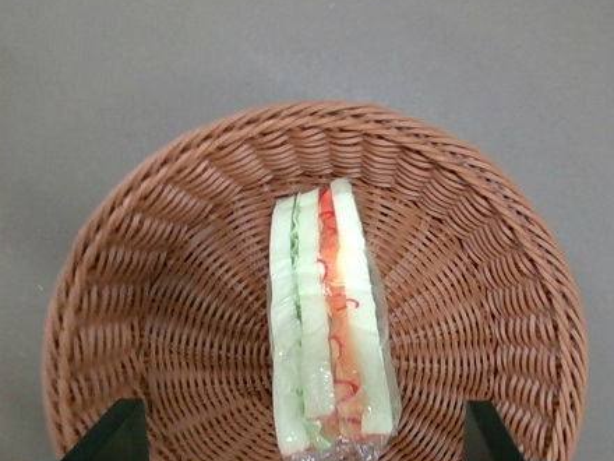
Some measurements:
Q1. Right or left — which way should the gripper go to back away from the basket at (x=165, y=257)?
A1. right

Q2. Against the sandwich at (x=325, y=335), is the basket at (x=165, y=257) down or up in the picture?
A2. up

Q3. When the basket at (x=165, y=257) is moved to the sandwich at (x=325, y=335), does it go right or left in the photo?
A3. right

